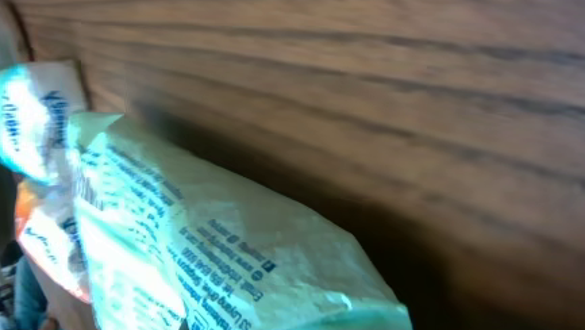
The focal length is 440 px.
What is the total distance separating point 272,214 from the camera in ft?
0.273

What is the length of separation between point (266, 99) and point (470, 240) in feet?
0.157

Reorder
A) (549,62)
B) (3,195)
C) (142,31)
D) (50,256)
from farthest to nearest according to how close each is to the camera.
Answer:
(3,195) > (50,256) > (142,31) > (549,62)

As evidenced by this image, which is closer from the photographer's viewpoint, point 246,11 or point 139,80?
point 246,11

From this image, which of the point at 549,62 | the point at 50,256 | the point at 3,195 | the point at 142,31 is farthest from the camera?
the point at 3,195

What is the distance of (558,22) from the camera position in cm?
5.1

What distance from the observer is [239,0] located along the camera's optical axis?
90 mm

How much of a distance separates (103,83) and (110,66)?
0.041 feet

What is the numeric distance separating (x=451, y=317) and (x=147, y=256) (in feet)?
0.208

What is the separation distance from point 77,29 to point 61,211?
0.074 metres

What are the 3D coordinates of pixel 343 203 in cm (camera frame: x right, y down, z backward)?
(0.9, 0.7, -8.4)

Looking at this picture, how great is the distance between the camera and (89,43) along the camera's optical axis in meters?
0.163

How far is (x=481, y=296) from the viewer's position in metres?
0.068

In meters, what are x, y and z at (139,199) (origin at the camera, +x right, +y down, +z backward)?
(-0.035, 0.008, -0.098)

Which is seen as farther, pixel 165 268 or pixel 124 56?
pixel 124 56

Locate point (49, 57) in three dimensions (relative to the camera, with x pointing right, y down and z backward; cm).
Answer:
(-12.4, -5.5, -21.3)

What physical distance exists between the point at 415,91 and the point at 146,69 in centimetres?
9.3

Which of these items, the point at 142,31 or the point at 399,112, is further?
the point at 142,31

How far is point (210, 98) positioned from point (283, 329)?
6.4 cm

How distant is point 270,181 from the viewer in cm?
10.0

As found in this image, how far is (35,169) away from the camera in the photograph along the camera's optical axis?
0.174 m

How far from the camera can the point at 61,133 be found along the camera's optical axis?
6.82 inches

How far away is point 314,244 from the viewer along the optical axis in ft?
0.252
